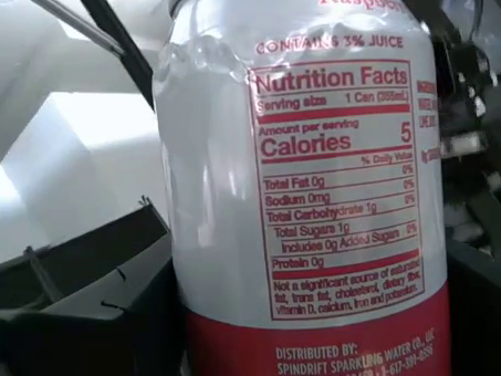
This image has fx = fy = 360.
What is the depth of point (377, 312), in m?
0.07
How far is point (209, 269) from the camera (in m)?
0.07
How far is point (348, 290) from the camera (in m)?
0.07
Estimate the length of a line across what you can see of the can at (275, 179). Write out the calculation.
True size ≈ 5.9 cm
Edge pixels: (168, 185), (440, 171)
Size in the image = √((440 - 168)² + (185 - 171)²) = 272 px
